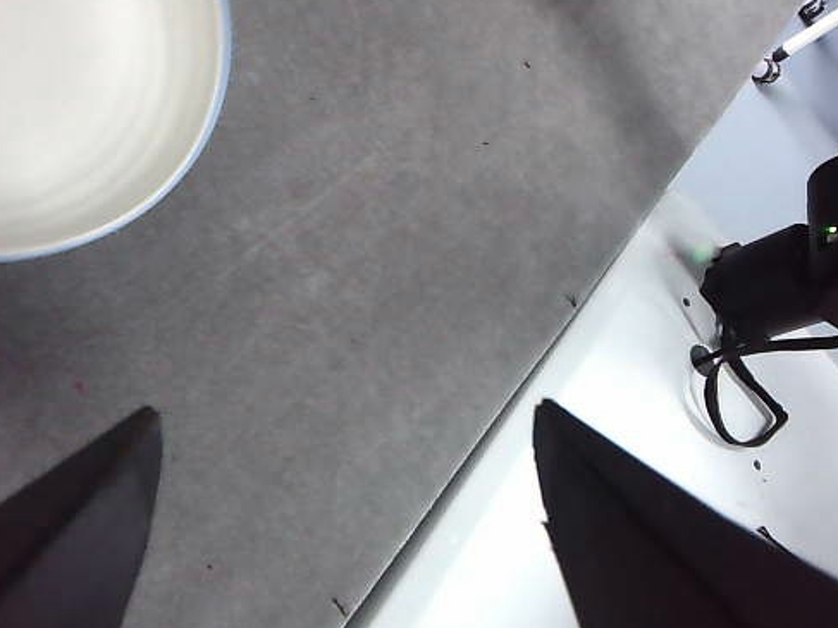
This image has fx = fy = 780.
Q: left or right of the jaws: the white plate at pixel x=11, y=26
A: Left
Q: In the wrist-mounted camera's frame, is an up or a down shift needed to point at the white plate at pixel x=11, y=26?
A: Up
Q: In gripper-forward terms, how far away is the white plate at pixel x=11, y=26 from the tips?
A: 177 mm
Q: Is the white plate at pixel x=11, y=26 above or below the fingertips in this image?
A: Above
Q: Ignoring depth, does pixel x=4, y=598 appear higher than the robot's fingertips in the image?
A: No
